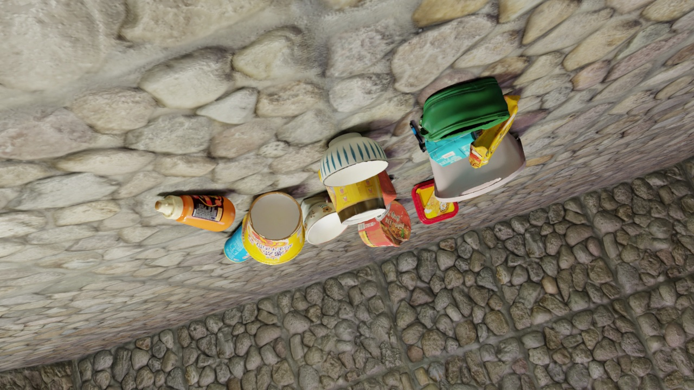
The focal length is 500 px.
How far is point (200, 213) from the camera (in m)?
0.85
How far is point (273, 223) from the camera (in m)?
0.98
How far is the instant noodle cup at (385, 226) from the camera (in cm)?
147.9
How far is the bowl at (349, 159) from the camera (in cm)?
84.4
